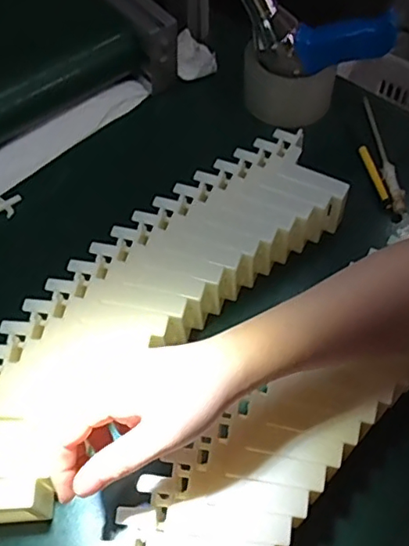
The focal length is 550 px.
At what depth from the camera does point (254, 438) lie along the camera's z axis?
1.286 feet

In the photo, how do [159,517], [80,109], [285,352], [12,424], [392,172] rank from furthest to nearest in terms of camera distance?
[80,109], [392,172], [12,424], [159,517], [285,352]

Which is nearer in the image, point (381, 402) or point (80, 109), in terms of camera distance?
point (381, 402)

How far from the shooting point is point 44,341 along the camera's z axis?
0.453 meters

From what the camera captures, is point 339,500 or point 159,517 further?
point 339,500

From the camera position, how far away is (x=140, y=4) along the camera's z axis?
68.8cm

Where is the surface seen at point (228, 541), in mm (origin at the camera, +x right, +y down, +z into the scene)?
(16, 182, 349)

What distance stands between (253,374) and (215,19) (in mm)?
627

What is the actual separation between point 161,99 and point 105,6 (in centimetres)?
11.5

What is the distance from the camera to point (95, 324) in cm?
46.1

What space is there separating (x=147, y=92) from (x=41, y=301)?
1.174ft

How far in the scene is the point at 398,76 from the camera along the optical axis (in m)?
1.041

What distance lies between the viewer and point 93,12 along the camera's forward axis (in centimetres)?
69.8

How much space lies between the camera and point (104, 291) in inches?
18.95

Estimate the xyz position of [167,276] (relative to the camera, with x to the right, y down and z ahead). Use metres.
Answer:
(-0.032, 0.006, 0.489)

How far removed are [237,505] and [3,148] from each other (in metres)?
0.478

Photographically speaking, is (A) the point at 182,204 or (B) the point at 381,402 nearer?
(B) the point at 381,402

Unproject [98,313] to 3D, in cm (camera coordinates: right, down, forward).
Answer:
(-8.8, 3.6, 46.7)

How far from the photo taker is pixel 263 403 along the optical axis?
406mm

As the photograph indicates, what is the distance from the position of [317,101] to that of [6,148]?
1.198 ft

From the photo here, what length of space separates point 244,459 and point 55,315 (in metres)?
0.200

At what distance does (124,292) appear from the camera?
480mm

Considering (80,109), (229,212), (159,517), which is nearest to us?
(159,517)
